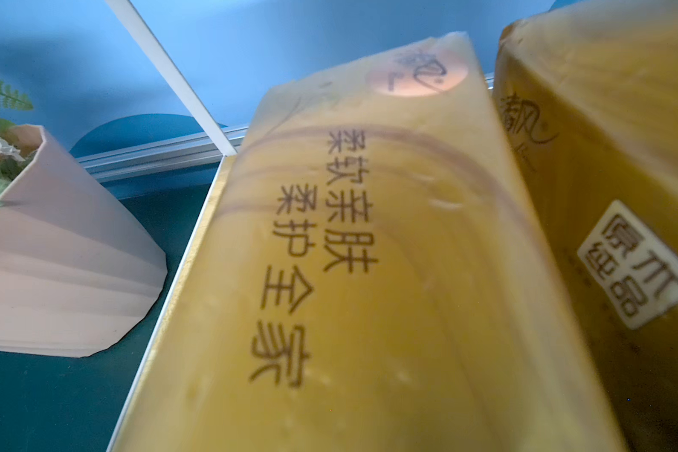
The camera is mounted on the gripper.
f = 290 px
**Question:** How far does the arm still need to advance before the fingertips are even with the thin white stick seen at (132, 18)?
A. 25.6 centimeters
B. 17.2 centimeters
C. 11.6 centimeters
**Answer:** C. 11.6 centimeters

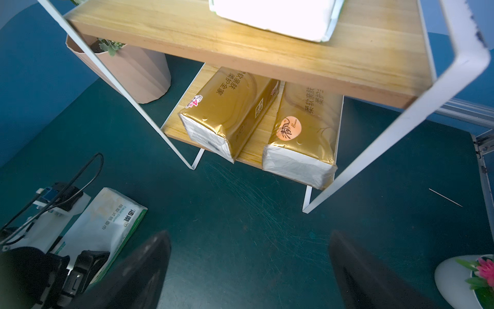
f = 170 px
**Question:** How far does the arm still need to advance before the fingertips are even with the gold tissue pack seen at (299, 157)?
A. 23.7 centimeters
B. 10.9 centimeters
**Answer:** B. 10.9 centimeters

